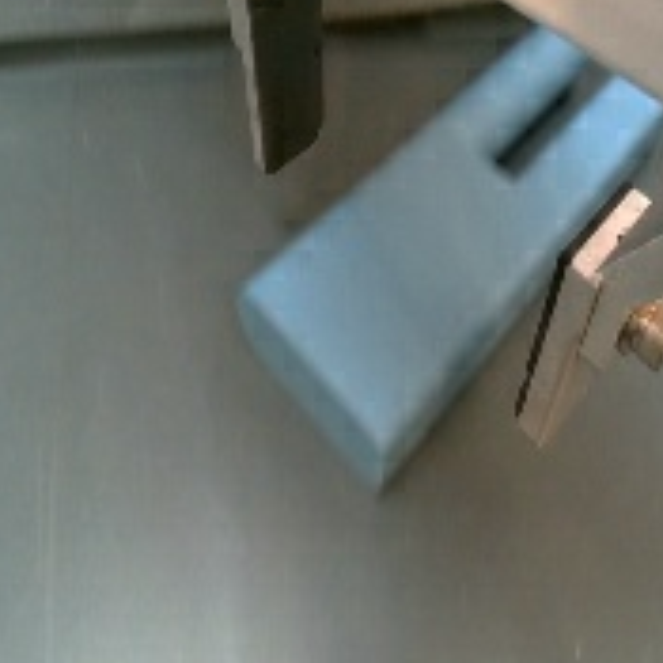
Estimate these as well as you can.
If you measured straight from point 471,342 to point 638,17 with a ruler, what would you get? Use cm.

8.9

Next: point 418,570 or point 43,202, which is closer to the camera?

point 418,570

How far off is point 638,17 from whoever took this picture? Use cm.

6.2

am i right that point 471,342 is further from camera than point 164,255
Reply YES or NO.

NO.

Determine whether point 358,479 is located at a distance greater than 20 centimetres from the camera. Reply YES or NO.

NO.

